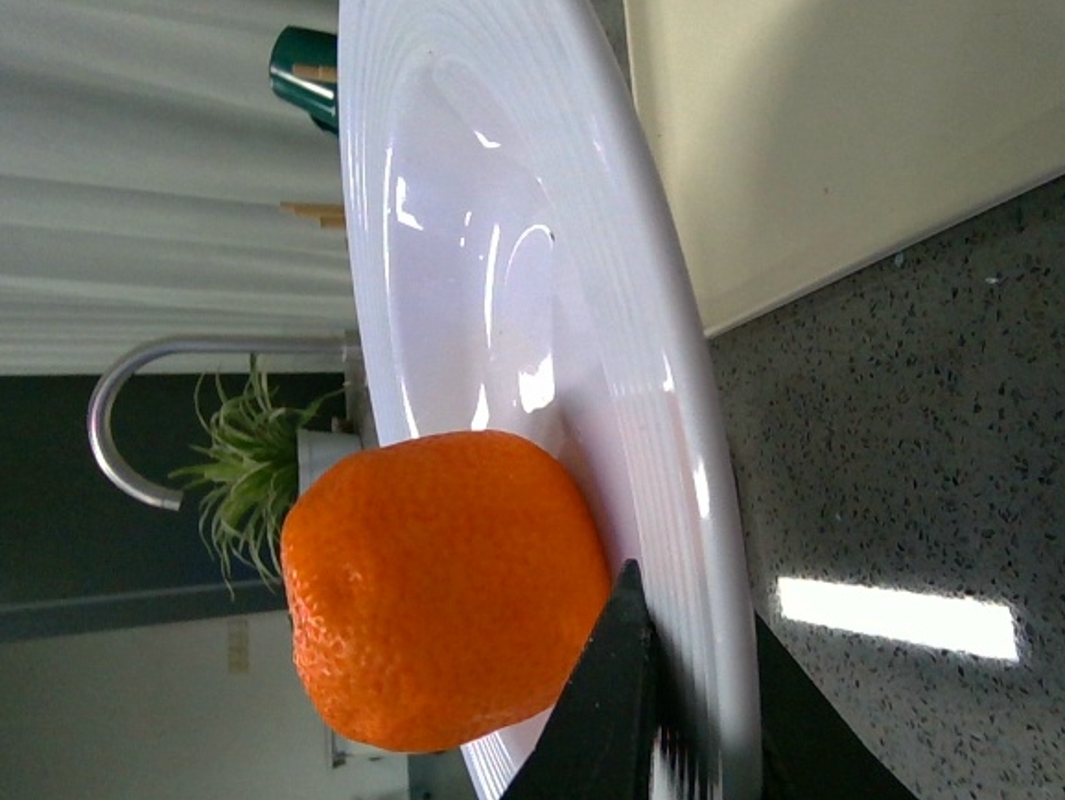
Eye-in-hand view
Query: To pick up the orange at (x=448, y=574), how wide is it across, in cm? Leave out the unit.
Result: 6
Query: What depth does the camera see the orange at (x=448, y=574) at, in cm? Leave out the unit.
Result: 13
